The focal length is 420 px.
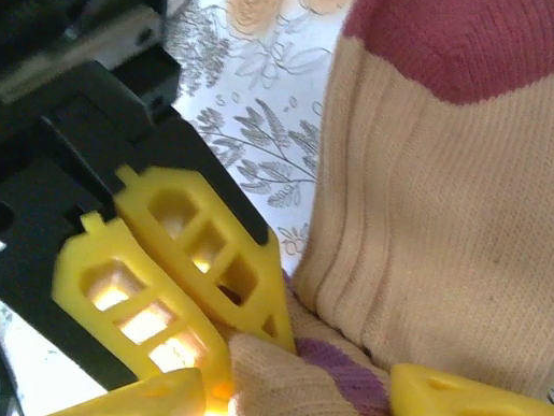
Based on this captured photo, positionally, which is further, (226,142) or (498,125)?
(226,142)

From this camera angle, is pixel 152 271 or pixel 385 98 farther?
pixel 385 98

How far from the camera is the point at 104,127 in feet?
0.302

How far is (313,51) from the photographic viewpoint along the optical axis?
15.7 centimetres

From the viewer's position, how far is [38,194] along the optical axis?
0.282 ft

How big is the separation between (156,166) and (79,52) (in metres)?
0.035

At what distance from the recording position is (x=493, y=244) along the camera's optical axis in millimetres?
97

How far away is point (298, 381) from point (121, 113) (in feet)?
0.228

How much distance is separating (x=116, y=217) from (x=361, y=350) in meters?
0.073

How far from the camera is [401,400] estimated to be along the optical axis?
83mm

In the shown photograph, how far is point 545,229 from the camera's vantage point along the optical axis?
0.092m

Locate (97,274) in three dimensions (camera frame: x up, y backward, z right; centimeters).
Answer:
(-1.4, -8.9, -3.8)

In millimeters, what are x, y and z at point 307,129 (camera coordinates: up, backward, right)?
(29, -155, 11)

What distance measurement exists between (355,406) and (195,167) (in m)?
0.065

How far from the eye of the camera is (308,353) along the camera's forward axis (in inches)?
4.32

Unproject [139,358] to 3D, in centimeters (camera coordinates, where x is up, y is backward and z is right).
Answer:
(-3.2, -8.9, -3.0)

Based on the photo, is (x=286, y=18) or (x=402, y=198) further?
(x=286, y=18)

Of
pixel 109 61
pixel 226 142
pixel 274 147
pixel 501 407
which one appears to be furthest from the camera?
pixel 226 142

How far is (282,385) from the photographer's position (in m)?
0.085

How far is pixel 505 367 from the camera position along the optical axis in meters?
0.092

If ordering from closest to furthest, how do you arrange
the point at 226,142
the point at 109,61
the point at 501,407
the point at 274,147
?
the point at 501,407 → the point at 109,61 → the point at 274,147 → the point at 226,142

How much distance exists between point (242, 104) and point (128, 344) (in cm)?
11.9
